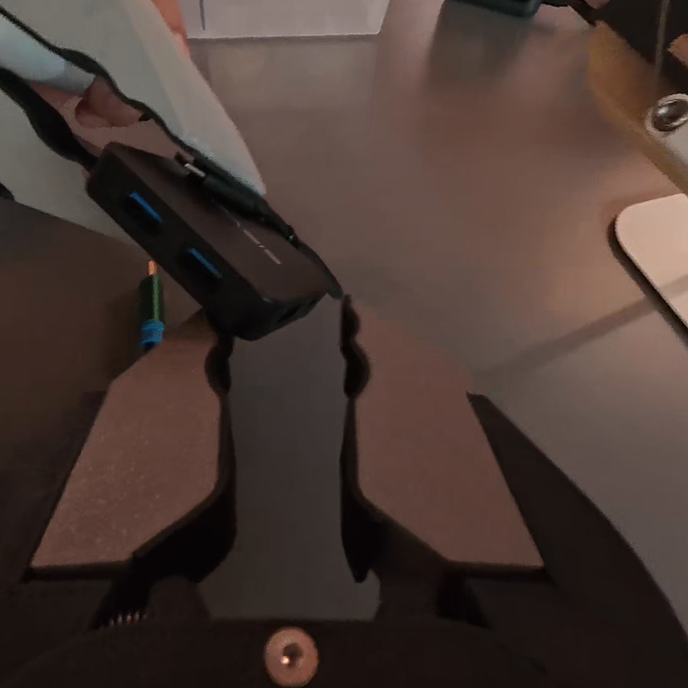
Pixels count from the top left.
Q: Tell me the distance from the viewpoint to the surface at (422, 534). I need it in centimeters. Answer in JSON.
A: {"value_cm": 6.9}
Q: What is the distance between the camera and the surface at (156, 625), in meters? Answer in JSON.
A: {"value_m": 0.051}
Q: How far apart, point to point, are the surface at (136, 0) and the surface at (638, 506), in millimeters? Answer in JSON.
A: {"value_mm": 257}
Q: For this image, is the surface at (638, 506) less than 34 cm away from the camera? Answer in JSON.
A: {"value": true}
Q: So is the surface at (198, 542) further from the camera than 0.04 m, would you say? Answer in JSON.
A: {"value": true}
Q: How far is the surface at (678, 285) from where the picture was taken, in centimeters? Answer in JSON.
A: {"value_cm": 27.2}
